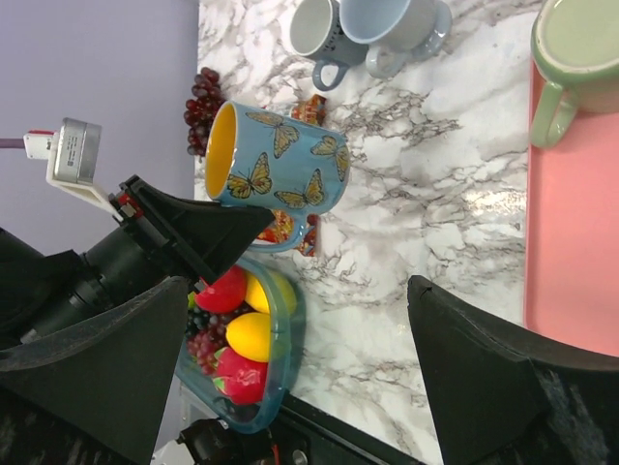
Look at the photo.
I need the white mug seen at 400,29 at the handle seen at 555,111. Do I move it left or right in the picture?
right
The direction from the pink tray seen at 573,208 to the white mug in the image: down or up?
up
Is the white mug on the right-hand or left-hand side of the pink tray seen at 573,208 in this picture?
left
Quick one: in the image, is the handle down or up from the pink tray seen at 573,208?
up
